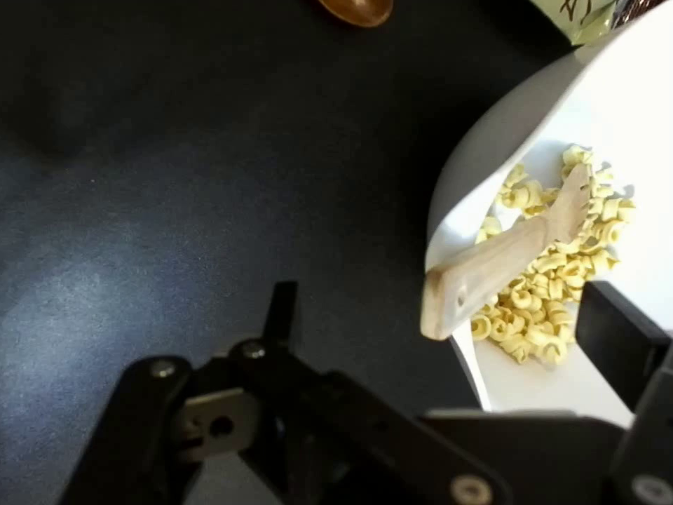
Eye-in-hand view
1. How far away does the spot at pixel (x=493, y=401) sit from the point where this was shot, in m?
0.341
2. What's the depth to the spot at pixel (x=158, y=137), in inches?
11.8
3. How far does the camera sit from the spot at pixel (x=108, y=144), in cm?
29.1
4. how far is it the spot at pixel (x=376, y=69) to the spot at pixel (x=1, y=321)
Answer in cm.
27.1
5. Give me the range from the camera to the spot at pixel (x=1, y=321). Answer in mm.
296
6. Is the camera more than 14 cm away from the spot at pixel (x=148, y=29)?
yes
